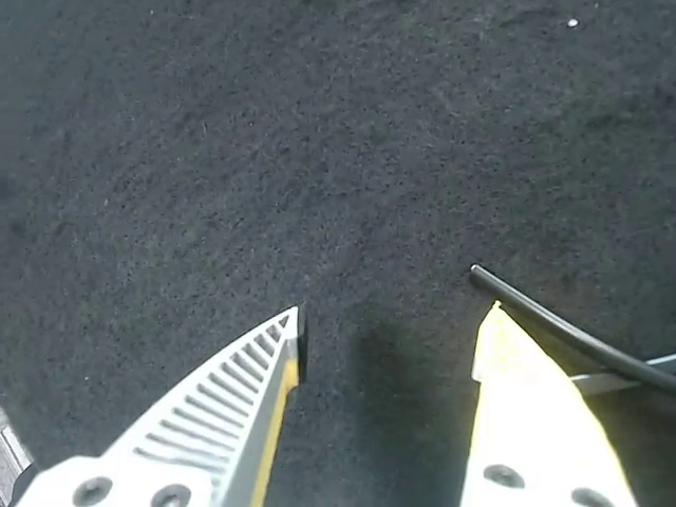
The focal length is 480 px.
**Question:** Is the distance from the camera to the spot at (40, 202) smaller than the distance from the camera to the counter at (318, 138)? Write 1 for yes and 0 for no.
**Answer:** 0

